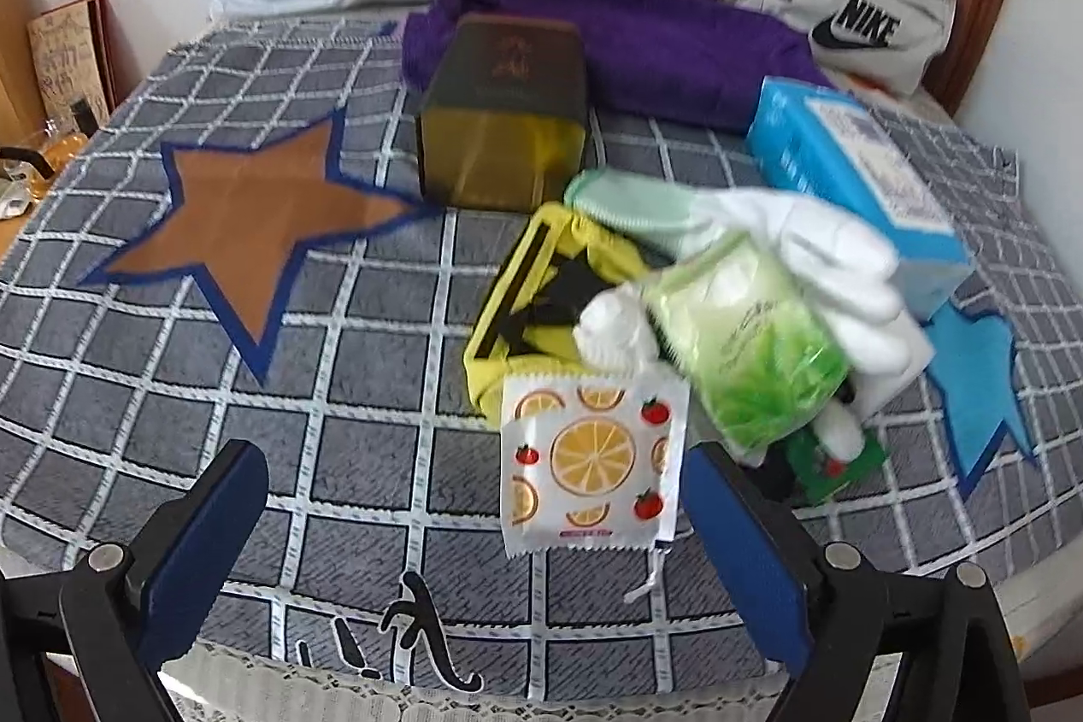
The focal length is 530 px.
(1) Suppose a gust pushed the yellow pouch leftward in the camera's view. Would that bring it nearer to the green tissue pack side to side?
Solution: No.
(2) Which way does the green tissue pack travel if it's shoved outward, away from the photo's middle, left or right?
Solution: Right.
